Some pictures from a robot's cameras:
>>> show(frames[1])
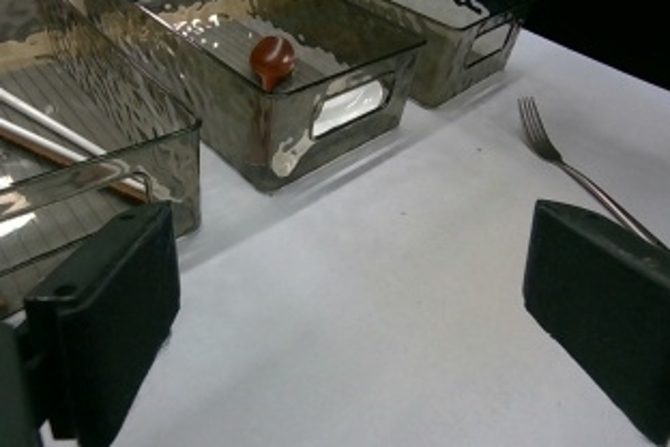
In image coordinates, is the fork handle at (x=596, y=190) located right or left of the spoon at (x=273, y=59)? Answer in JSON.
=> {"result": "right"}
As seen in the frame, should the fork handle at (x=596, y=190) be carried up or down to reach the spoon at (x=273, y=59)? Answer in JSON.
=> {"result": "up"}
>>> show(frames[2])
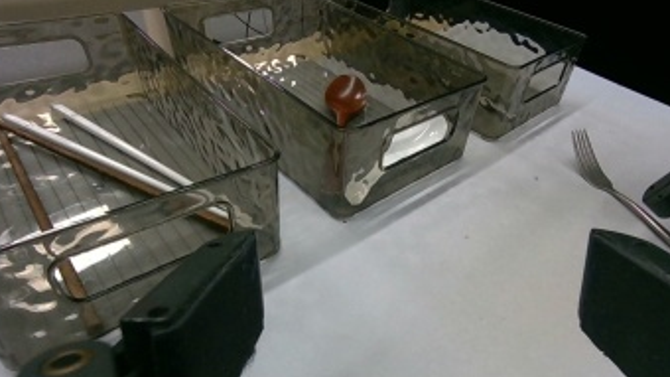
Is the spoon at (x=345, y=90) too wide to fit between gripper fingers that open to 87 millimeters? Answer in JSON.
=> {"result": false}
